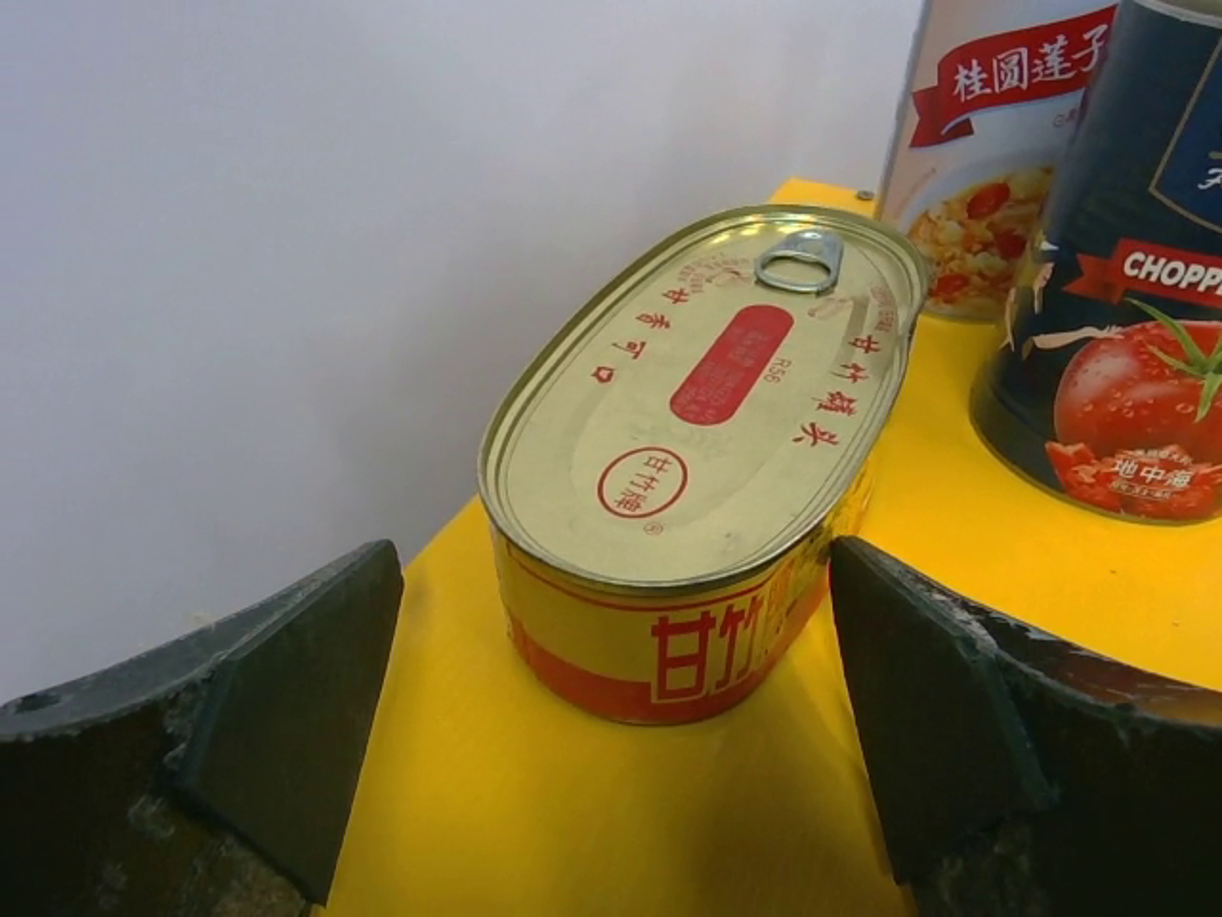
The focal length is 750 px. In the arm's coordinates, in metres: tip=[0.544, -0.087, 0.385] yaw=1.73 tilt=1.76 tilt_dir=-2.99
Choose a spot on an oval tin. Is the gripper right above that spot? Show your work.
Oval tin: pixel (673, 463)
Going straight down, the gripper lands at: (610, 553)
Gap right in the image ≈ 0.012 m
Gap up in the image ≈ -0.001 m
Image right, in the arm's axes = (cos(yaw), sin(yaw)) = (cos(1.73), sin(1.73)) = (-0.159, 0.987)
Image up, in the arm's axes = (-sin(yaw), cos(yaw)) = (-0.987, -0.159)
Move = gap right * image right + gap up * image up = 0.012 * (-0.159, 0.987) + (-0.001) * (-0.987, -0.159) = (-0.001, 0.012) m
New position = tip + move = (0.544, -0.087) + (-0.001, 0.012) = (0.543, -0.075) m
Length of the move = sqrt((-0.001)^2 + 0.012^2) = 0.012 m
Lined up (within 0.02 m)? 0.012 < 0.02, so yes
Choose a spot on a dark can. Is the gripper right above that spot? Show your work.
Dark can: pixel (1096, 396)
Going straight down, the gripper lands at: (610, 553)
Gap right in the image ≈ 0.111 m
Gap up in the image ≈ 0.035 m
Image right, in the arm's axes = (cos(yaw), sin(yaw)) = (cos(1.73), sin(1.73)) = (-0.159, 0.987)
Image up, in the arm's axes = (-sin(yaw), cos(yaw)) = (-0.987, -0.159)
Move = gap right * image right + gap up * image up = 0.111 * (-0.159, 0.987) + 0.035 * (-0.987, -0.159) = (-0.052, 0.104) m
New position = tip + move = (0.544, -0.087) + (-0.052, 0.104) = (0.492, 0.017) m
Length of the move = sqrt((-0.052)^2 + 0.104^2) = 0.116 m
Lined up (within 0.02 m)? 0.116 >= 0.02, so no
